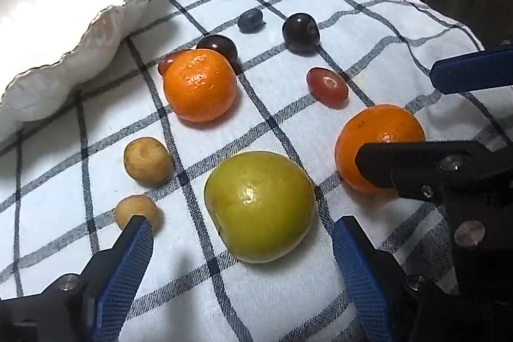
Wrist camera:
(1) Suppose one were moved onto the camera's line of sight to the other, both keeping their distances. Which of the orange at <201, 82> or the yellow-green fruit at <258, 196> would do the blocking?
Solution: The yellow-green fruit
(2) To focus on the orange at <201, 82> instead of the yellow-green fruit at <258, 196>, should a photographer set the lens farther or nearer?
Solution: Farther
